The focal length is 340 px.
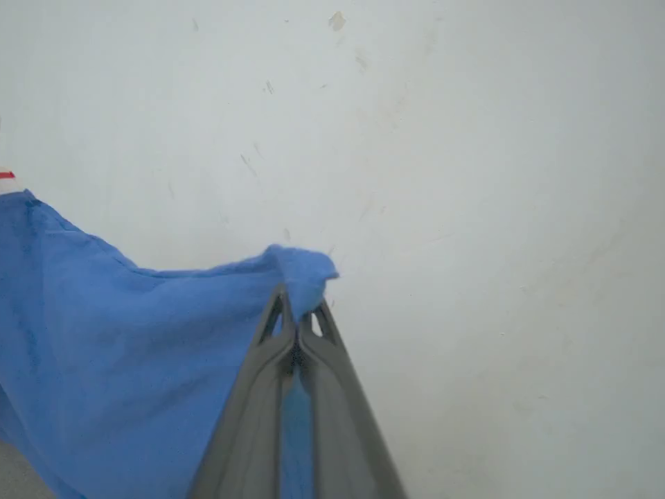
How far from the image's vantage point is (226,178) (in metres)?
0.46

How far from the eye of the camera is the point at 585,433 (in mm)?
414

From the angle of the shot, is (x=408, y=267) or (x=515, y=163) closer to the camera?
(x=515, y=163)

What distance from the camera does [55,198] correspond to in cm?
59.5

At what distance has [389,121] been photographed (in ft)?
1.25

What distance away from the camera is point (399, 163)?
391 millimetres

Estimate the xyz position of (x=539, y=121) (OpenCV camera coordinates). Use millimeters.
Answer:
(195, -121, 339)

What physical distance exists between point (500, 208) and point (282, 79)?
0.928 ft

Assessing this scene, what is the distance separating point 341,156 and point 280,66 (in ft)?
0.42

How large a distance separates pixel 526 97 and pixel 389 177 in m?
0.15

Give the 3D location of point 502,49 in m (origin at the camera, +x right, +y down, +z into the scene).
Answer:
(0.159, -0.188, 0.331)

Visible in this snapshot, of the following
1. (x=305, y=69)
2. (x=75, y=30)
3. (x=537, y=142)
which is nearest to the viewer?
(x=537, y=142)

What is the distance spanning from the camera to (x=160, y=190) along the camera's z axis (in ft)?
1.65

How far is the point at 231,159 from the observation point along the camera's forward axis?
45.0 centimetres

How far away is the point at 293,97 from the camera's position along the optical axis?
0.40 metres

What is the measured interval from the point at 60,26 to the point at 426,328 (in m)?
0.68

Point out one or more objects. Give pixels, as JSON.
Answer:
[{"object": "garment", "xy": [120, 346]}]

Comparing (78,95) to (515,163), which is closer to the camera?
(515,163)
